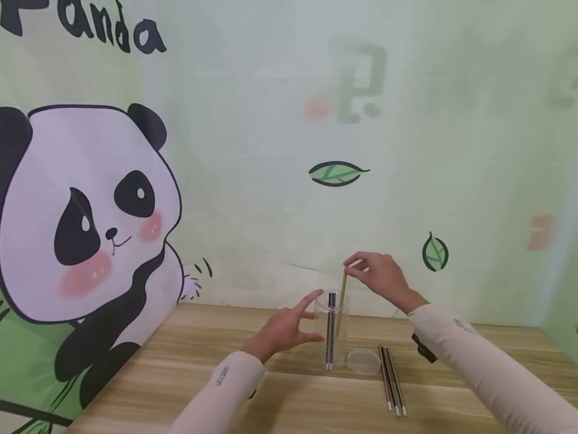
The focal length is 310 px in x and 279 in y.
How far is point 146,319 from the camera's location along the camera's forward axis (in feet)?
2.494

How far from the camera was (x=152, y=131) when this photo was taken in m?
0.717

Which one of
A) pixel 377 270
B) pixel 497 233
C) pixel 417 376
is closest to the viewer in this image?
pixel 377 270

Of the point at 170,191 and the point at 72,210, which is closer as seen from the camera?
the point at 72,210

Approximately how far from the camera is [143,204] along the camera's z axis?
711 millimetres

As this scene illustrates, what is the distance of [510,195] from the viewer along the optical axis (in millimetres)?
705

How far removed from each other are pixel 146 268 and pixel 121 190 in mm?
226

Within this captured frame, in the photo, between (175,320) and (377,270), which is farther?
(175,320)

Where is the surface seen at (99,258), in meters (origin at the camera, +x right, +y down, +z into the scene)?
(-0.336, 0.081, 0.570)

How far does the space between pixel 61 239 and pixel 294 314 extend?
417 millimetres

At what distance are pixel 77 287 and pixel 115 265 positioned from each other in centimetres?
11.7

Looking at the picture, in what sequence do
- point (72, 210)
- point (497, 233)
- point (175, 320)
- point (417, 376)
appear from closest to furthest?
1. point (72, 210)
2. point (417, 376)
3. point (497, 233)
4. point (175, 320)

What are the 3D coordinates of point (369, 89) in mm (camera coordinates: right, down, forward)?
(174, -308, 669)

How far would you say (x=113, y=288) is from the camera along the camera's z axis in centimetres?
62.1

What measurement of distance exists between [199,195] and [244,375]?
1.617ft

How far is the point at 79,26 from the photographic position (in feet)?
1.558

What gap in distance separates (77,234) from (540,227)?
0.948 meters

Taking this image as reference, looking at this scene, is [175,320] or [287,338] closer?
[287,338]

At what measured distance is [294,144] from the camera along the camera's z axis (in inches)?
28.52

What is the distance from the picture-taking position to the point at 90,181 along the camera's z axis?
0.569 metres

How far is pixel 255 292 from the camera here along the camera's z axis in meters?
0.898

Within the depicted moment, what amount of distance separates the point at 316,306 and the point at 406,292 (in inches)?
8.64

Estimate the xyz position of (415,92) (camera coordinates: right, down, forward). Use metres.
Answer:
(0.273, -0.300, 0.664)
